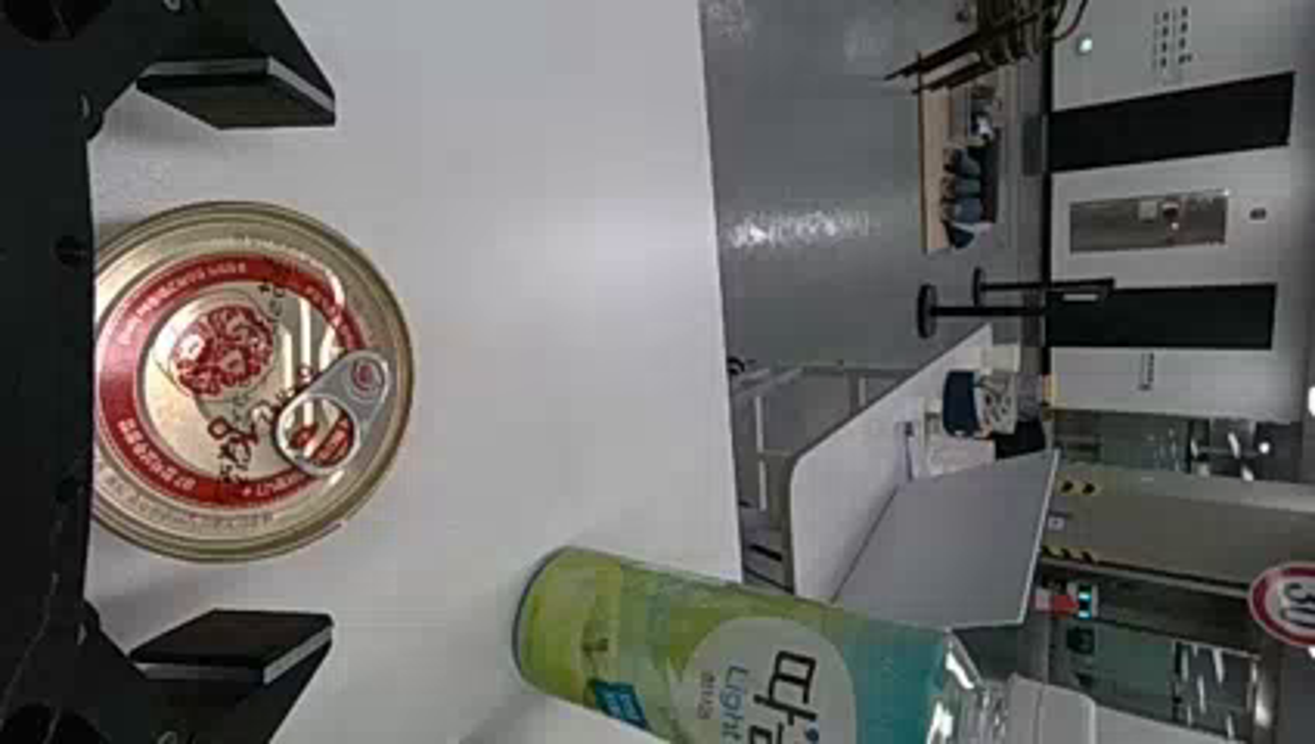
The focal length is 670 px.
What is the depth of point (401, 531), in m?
0.210
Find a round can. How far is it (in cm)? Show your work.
Location: (252, 339)
Edges: (252, 206), (252, 556)
Apparent span = 556 - 206 = 350 px
True span ≈ 7.6 cm
Distance from the camera = focal length × true span / apparent span = 670 × 7.6 / 350 = 14.5 cm
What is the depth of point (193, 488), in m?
0.135
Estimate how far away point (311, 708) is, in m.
0.187
